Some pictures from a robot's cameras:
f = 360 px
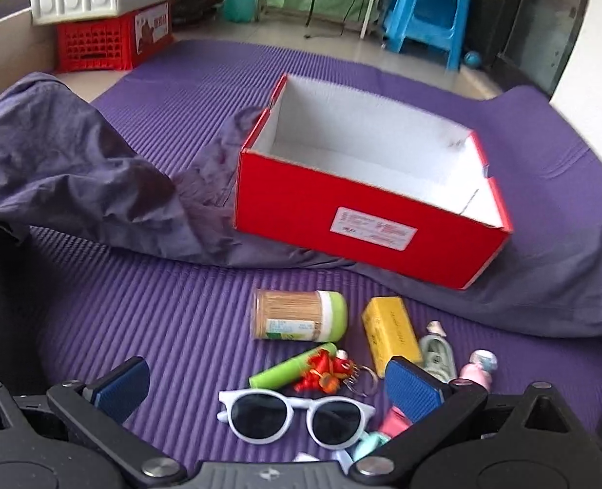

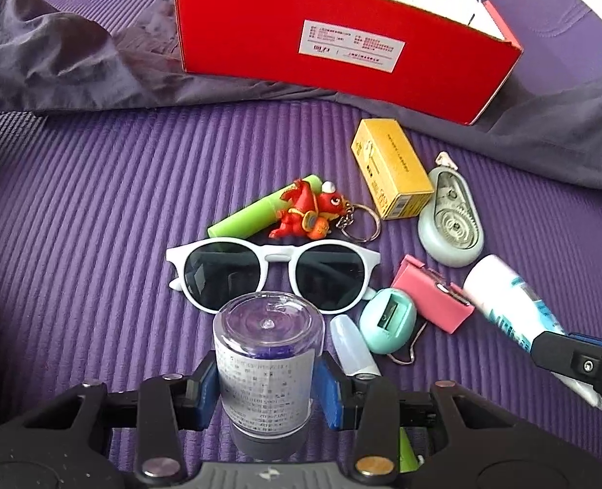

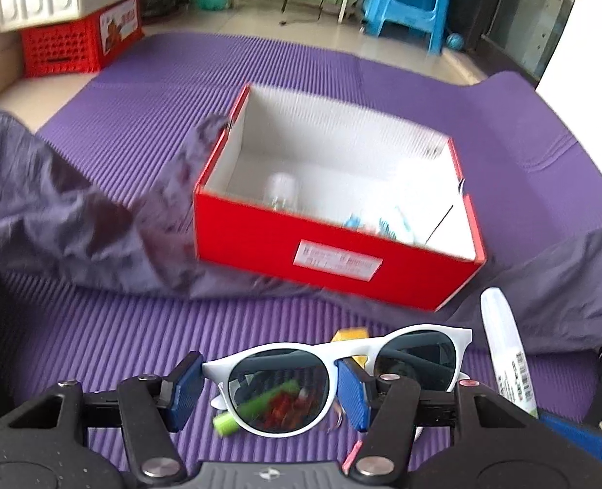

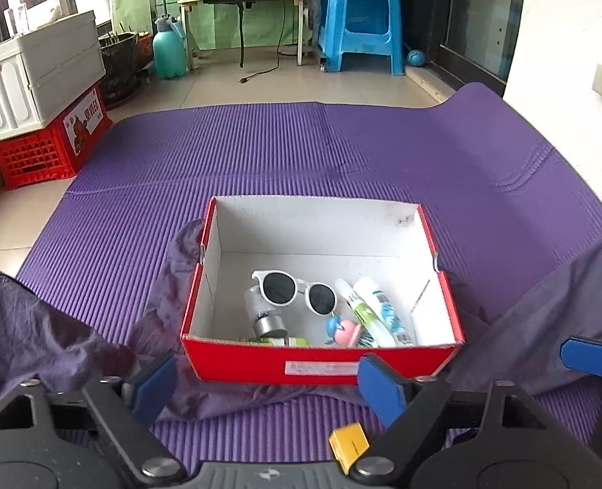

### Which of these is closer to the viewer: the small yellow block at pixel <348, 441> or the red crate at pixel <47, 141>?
The small yellow block

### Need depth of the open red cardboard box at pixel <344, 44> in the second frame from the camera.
260 millimeters

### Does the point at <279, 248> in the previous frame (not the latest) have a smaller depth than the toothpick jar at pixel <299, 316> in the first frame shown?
No

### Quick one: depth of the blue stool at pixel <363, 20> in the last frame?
1341 millimeters

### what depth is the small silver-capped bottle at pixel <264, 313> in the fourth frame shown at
427 millimeters

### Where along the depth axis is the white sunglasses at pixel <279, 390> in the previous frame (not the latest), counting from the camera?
143 millimeters

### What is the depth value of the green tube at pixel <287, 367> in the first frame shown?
289 millimeters

